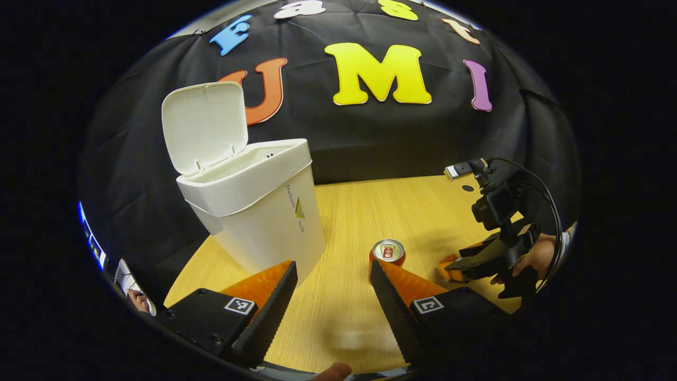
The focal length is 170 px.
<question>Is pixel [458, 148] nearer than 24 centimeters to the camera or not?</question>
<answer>No</answer>
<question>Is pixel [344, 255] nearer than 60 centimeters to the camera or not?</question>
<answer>Yes</answer>
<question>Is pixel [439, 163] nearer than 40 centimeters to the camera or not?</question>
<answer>No</answer>
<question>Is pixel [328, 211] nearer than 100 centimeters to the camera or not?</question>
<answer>Yes</answer>
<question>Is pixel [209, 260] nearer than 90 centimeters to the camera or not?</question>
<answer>Yes</answer>
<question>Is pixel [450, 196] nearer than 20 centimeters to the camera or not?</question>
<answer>No</answer>
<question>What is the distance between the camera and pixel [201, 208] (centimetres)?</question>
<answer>17.5</answer>
